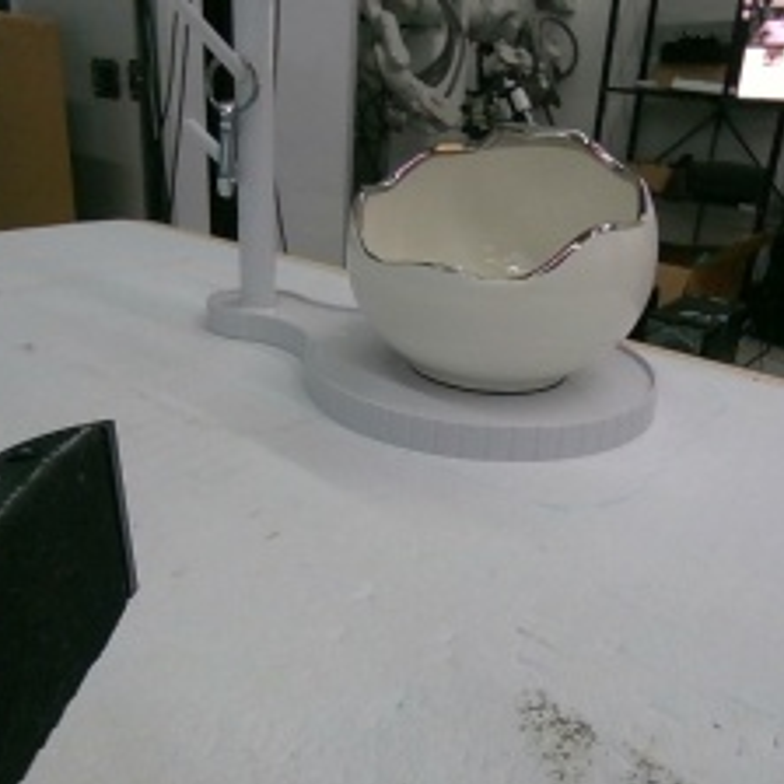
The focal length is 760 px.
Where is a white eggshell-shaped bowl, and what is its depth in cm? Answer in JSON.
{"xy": [505, 232], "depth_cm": 37.8}
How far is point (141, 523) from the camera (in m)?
0.25
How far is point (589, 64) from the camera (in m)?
2.92
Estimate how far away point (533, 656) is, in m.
0.20
